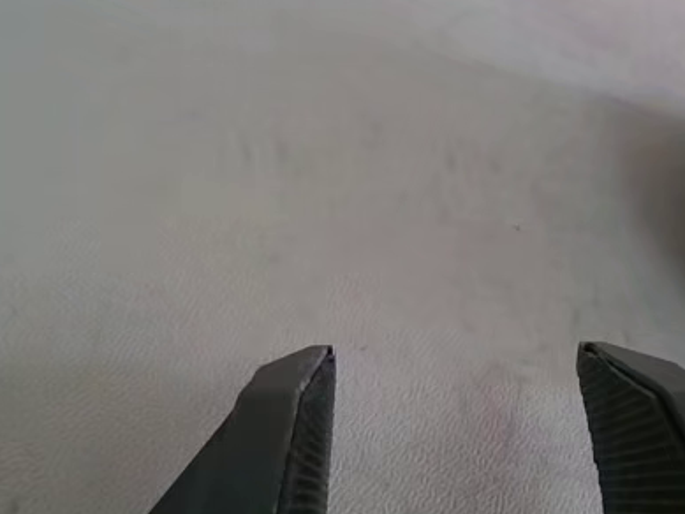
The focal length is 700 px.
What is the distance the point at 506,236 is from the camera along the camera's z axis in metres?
0.152

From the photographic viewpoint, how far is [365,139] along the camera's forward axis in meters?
0.165

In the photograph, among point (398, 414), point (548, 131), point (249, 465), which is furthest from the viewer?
point (548, 131)

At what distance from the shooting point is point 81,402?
0.111 metres

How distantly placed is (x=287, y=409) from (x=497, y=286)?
0.077 metres

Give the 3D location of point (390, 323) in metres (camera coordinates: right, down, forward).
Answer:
(0.009, 0.013, 0.131)

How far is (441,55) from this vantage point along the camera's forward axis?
0.194m

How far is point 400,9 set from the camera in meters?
0.206

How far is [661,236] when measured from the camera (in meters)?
0.161

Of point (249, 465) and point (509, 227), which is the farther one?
point (509, 227)

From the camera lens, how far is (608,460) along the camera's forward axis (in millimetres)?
89

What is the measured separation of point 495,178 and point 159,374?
0.297 ft

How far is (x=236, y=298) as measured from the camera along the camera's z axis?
0.424ft

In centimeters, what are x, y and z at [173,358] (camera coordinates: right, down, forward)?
(-2.9, 1.7, 11.9)

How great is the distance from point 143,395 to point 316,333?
0.104ft

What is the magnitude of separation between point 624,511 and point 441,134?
110 millimetres

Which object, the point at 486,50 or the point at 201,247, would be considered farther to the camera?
the point at 486,50

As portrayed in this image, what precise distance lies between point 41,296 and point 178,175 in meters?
0.039

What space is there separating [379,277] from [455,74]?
77 mm

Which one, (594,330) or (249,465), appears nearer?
(249,465)

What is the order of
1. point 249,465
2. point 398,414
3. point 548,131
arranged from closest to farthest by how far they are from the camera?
point 249,465
point 398,414
point 548,131

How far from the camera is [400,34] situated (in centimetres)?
19.7

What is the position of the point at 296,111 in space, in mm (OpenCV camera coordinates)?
(-11, -34, 167)
